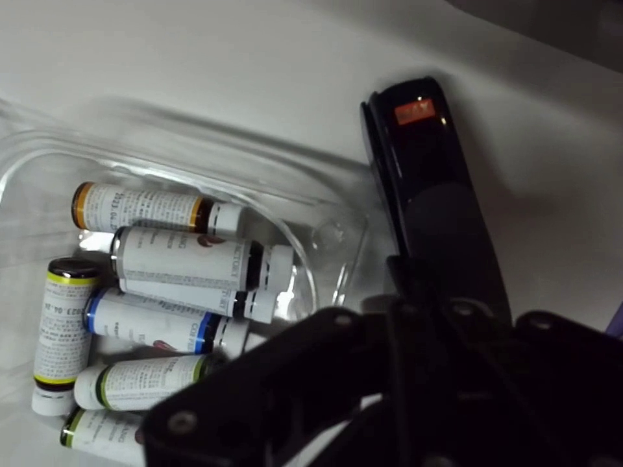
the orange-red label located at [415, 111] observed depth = 0.186 meters
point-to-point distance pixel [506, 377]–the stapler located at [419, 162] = 0.109 meters
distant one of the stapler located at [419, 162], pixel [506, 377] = The stapler located at [419, 162]
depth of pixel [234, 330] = 0.234 meters
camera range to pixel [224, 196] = 0.243 meters
